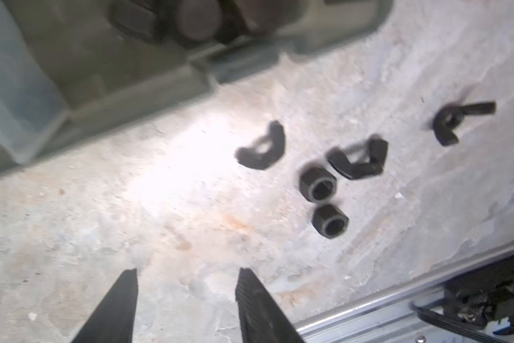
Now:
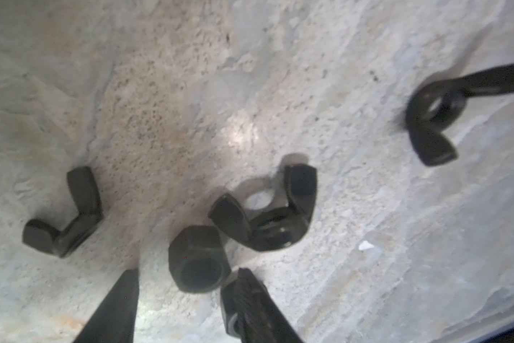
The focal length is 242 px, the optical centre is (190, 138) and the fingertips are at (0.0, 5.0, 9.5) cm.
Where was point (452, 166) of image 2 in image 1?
[452, 153]
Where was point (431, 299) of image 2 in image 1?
[428, 240]
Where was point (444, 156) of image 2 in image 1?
[452, 140]
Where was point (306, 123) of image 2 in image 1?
[385, 118]
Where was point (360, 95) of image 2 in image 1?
[413, 108]
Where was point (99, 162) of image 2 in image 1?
[285, 124]
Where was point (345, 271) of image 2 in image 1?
[384, 211]
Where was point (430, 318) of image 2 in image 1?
[425, 255]
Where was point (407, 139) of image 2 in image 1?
[432, 134]
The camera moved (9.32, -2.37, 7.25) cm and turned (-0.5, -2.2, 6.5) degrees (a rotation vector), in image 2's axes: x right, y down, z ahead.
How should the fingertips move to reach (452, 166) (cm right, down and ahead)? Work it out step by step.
Same point in image 1: (452, 153)
Lens distortion: small
Without the rotation = (452, 153) rotated by (0.5, 2.2, -6.5) degrees = (473, 120)
Disparity in y = 120 - 166 = -46 px
Pixels from centre = 120 - 138 = -18 px
Depth = (focal length · move down - pixels from centre · move ahead) / disparity = (242 · (-2.37) - (-18) · 7.25) / (-46) = (-573.54 - (-130.5)) / (-46) = -443.04 / (-46) = 9.6 cm
Right of the camera = (x - centre x) · depth / focal length = (452 - 190) · 9.6 / 242 = 10.4 cm
Down from the camera = (y - centre y) · depth / focal length = (166 - 138) · 9.6 / 242 = 1.1 cm
From the fingertips = (right, down, depth) - fingertips = (10.4, 1.1, 9.6) - (0.0, 5.0, 9.5) = (10.4, -3.9, 0.1) cm
Between the fingers? no
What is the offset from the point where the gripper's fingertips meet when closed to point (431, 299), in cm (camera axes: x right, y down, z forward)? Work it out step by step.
Same point in image 1: (428, 240)
Lens distortion: small
Without the rotation = (428, 240) rotated by (0.5, 2.2, -6.5) degrees = (457, 213)
Disparity in y = 213 - 299 = -86 px
Pixels from centre = 213 - 138 = 75 px
Depth = (focal length · move down - pixels from centre · move ahead) / disparity = (242 · (-2.37) - 75 · 7.25) / (-86) = (-573.54 - 543.75) / (-86) = -1117.29 / (-86) = 13.0 cm
Right of the camera ≈ 13.1 cm
Down from the camera ≈ 8.1 cm
From the fingertips = (right, down, depth) - fingertips = (13.1, 8.1, 13.0) - (0.0, 5.0, 9.5) = (13.1, 3.1, 3.5) cm
Between the fingers? no
